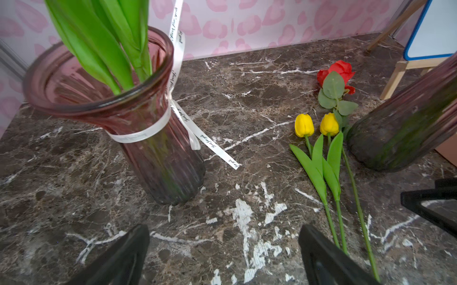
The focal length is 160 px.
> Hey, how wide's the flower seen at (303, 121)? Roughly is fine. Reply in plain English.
To grasp the flower seen at (303, 121), the gripper must open about 3 cm.
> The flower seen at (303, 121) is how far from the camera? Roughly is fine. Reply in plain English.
In this image, the depth of the flower seen at (303, 121) is roughly 32 cm.
